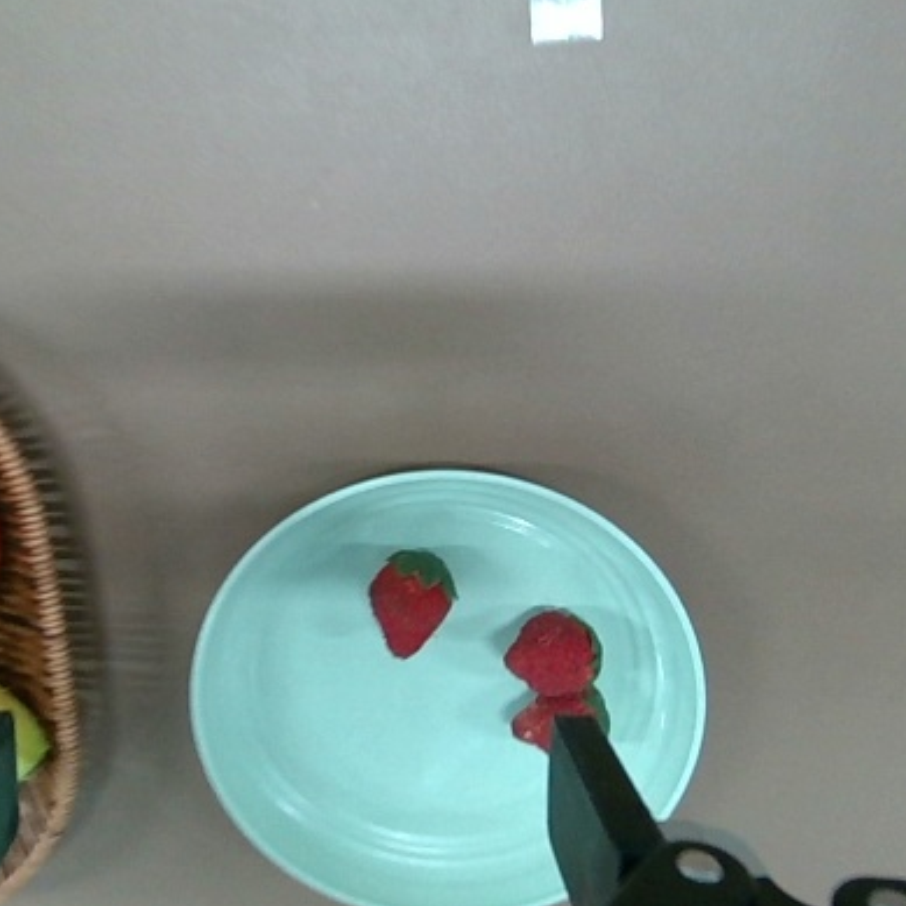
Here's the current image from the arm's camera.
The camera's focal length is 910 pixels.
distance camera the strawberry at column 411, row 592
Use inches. 12.9 inches
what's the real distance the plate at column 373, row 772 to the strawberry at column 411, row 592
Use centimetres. 10.4 centimetres
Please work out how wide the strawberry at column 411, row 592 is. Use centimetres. 2.9 centimetres
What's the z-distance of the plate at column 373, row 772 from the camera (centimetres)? 38.3 centimetres
